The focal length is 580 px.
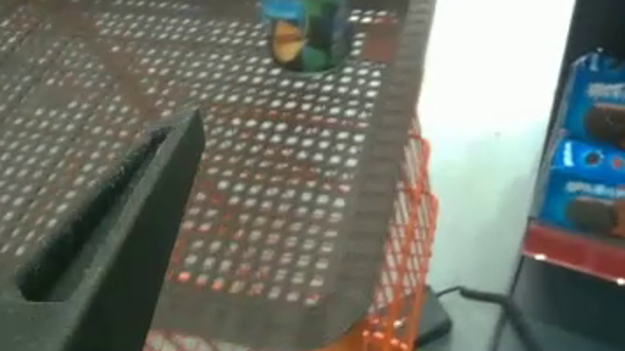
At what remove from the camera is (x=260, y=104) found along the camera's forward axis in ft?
1.375

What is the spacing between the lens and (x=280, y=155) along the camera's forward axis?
0.389 m

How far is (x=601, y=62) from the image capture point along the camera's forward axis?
65.8 cm

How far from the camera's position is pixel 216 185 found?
38.2 centimetres

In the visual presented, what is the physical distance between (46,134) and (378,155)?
26.2 centimetres

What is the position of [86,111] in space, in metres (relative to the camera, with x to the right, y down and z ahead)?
(-0.163, -0.047, 0.438)

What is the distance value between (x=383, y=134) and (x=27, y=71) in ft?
1.049

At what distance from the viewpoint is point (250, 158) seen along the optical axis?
1.283 feet

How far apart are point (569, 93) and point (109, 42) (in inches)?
20.42

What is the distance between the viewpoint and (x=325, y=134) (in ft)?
1.290

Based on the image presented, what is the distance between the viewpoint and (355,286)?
9.83 inches

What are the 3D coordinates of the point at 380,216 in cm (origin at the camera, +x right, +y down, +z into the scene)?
(3.2, 1.9, 26.5)

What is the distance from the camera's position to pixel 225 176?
0.385m

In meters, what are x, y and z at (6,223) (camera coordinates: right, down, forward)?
(-0.191, 0.030, 0.383)

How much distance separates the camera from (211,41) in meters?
0.470
